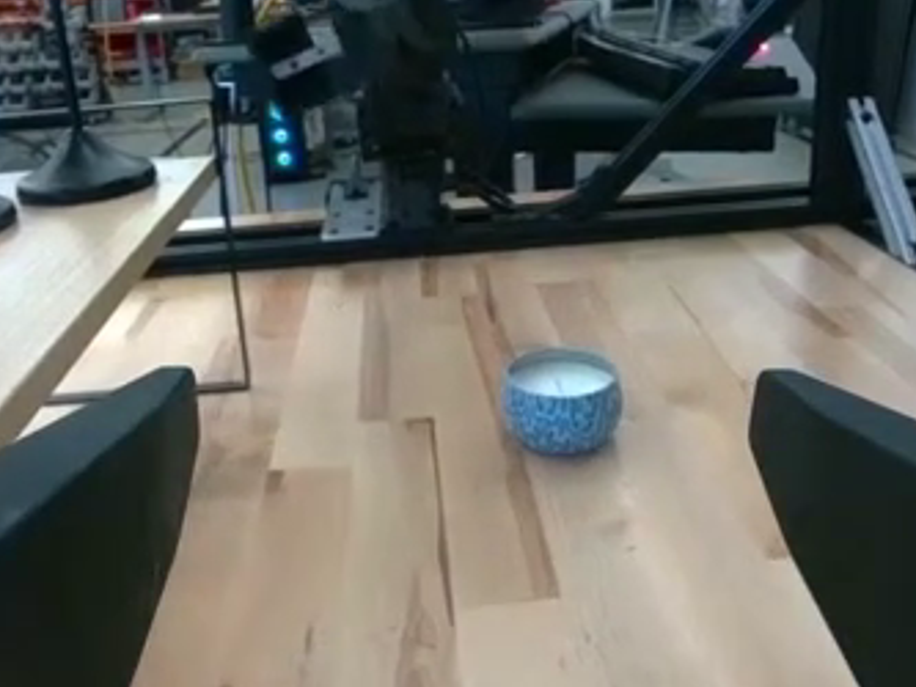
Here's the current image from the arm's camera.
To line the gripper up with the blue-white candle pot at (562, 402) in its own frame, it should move 2.9 in to the right and 6.9 in down.
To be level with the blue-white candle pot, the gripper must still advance 12.1 in.
